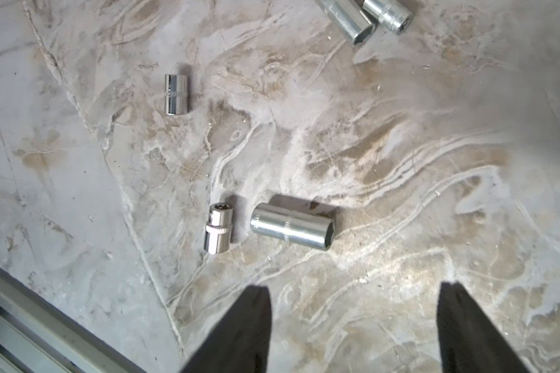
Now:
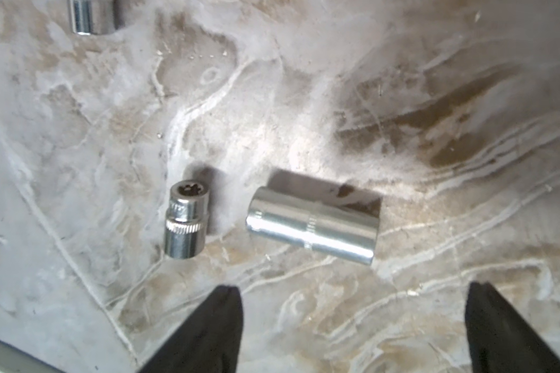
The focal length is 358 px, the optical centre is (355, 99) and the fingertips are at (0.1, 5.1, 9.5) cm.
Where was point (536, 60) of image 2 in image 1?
[415, 110]
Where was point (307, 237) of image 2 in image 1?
[285, 231]
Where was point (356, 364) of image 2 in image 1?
[330, 346]
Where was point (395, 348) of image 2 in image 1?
[355, 330]
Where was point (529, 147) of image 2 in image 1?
[421, 166]
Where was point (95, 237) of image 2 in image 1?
[164, 249]
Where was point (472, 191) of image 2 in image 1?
[390, 199]
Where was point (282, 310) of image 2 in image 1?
[278, 300]
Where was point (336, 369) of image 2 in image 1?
[316, 351]
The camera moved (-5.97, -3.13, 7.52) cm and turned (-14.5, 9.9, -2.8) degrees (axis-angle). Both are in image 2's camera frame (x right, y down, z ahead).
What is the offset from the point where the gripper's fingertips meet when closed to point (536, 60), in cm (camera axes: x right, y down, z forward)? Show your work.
Match in image 1: (415, 110)
Lens distortion: small
With the camera's turn undone = (415, 110) rotated by (14.5, -9.9, 2.8) degrees = (355, 20)
Parallax in x = 355 − 536 = -181 px
Pixels from centre = 355 − 355 = 0 px
Depth = (focal length × move right − pixels from centre × move ahead) ÷ parallax = (358 × (-5.97) − 0 × 7.52) ÷ (-181) = (-2137.26 − 0) ÷ (-181) = -2137.26 ÷ (-181) = 11.8 cm
Right of the camera = (x − centre x) × depth ÷ focal length = (536 − 355) × 11.8 ÷ 358 = 6.0 cm
Down from the camera = (y − centre y) × depth ÷ focal length = (60 − 99) × 11.8 ÷ 358 = -1.3 cm
Offset = (right, down, depth) − fingertips = (6.0, -1.3, 11.8) − (0.1, 5.1, 9.5) = (5.9, -6.4, 2.3) cm
Is that point where the fingertips would close? no
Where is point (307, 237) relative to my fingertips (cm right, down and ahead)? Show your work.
Match in image 1: (285, 231)
Lens distortion: small
With the camera's turn undone = (285, 231) rotated by (14.5, -9.9, 2.8) degrees = (219, 134)
Parallax in y = 134 − 237 = -103 px
Pixels from centre = 134 − 99 = 35 px
Depth = (focal length × move down − pixels from centre × move ahead) ÷ parallax = (358 × (-3.13) − 35 × 7.52) ÷ (-103) = (-1120.54 − 263.2) ÷ (-103) = -1383.74 ÷ (-103) = 13.4 cm
Right of the camera ≈ -1.8 cm
Down from the camera ≈ 4.8 cm
Offset = (right, down, depth) − fingertips = (-1.8, 4.8, 13.4) − (0.1, 5.1, 9.5) = (-1.9, -0.3, 3.9) cm
Is that point where the fingertips would close? no
